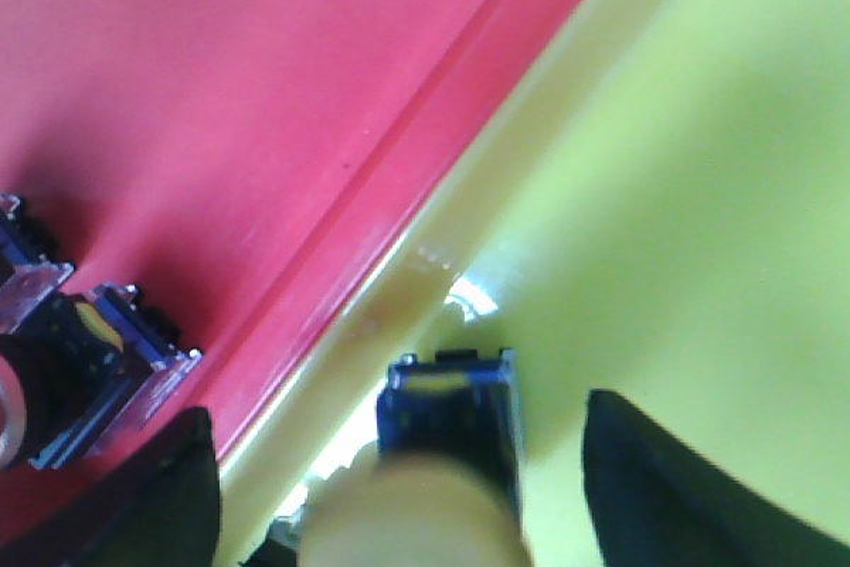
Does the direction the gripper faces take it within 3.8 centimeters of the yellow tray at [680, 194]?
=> nope
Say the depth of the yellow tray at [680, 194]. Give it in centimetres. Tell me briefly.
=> Somewhere near 16.8 centimeters.
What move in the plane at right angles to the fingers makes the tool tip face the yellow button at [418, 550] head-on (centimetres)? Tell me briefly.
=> About 0.2 centimeters right and 0.5 centimeters down.
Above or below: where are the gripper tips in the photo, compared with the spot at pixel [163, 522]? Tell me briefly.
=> The gripper tips appear above the spot at pixel [163, 522] in the photo.
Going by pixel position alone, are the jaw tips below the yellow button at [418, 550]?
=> Nope.
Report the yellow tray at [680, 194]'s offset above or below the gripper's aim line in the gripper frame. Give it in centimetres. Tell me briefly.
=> Shift 2.8 centimeters up.
